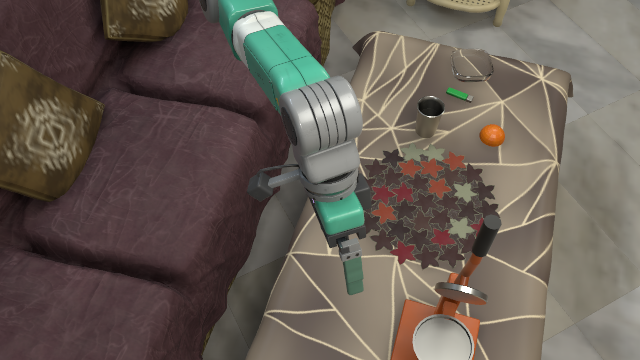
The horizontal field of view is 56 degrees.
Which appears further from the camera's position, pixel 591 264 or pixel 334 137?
pixel 591 264

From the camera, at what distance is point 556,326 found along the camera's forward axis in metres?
1.789

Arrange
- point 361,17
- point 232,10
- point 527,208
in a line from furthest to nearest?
point 361,17 > point 527,208 > point 232,10

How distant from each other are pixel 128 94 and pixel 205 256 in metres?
0.549

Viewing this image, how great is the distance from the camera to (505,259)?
4.709 ft

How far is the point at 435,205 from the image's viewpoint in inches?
59.68

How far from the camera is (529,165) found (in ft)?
5.204

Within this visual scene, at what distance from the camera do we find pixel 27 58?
4.919 ft

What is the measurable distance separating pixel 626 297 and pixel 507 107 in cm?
70.4

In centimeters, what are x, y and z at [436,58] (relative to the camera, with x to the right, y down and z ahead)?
(34.6, -36.1, 180.6)

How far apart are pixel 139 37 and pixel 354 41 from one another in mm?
993

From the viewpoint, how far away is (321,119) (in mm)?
628

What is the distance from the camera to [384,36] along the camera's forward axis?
184.9cm

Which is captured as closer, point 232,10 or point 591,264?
point 232,10

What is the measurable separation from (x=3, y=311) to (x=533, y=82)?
1.488 m

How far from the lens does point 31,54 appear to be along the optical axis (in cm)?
151.0

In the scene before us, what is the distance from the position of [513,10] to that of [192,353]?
1.925 metres

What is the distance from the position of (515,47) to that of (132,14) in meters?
1.510

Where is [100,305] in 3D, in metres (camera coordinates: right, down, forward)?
(-0.481, 0.275, 1.332)

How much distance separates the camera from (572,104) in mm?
2272

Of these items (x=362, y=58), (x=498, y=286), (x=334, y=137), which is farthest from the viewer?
(x=362, y=58)

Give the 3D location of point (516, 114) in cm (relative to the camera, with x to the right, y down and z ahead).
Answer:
(54.5, -18.2, 168.5)

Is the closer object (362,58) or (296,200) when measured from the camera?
(362,58)
